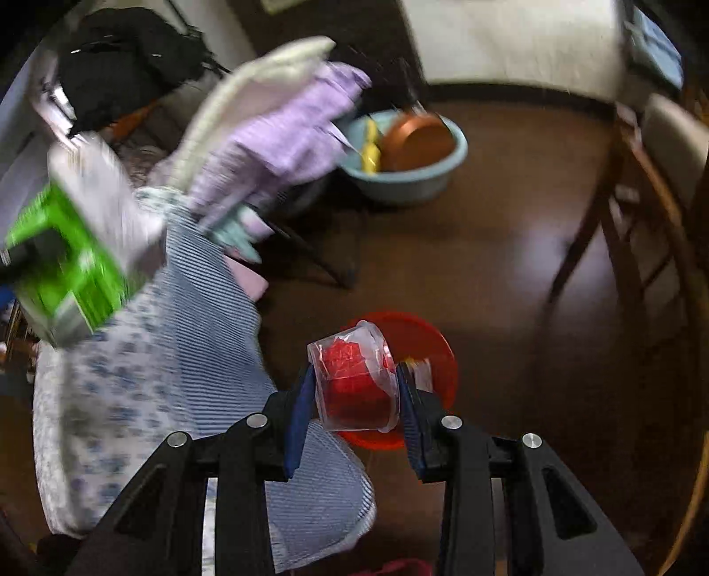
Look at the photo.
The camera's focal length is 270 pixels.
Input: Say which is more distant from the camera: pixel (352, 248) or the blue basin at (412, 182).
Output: pixel (352, 248)
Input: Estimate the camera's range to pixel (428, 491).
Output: 427 mm
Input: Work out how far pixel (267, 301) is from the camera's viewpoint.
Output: 771 mm
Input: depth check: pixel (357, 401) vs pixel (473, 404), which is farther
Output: pixel (473, 404)
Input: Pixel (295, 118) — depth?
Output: 386 mm
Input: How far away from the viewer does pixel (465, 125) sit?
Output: 883 mm
